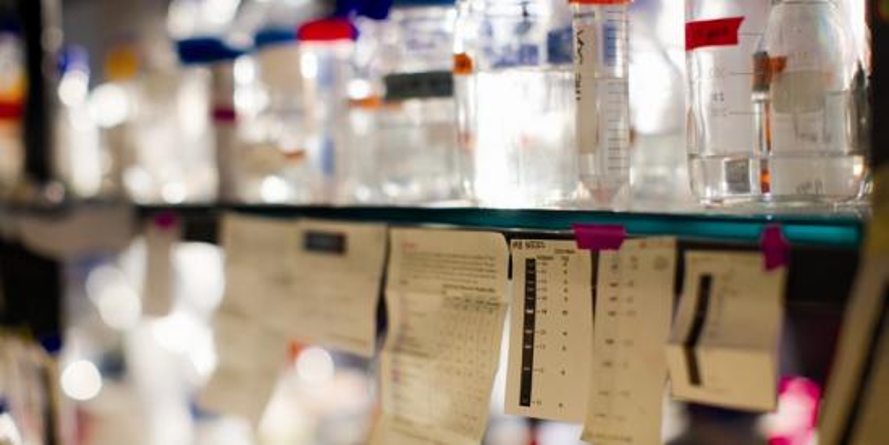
Distance (the bottle label located at (419, 84), the spot at pixel (590, 254))	20cm
Distance (the clear plastic bottle located at (324, 107), the spot at pixel (37, 287))	35cm
Distance (the spot at pixel (398, 41), the blue bottle cap located at (206, 50))	17cm
the blue bottle cap located at (206, 50) range from camera	117cm
the bottle label located at (419, 84) or the spot at pixel (261, 110) nearer camera	the bottle label located at (419, 84)
the clear plastic bottle located at (324, 107) z-depth	115cm
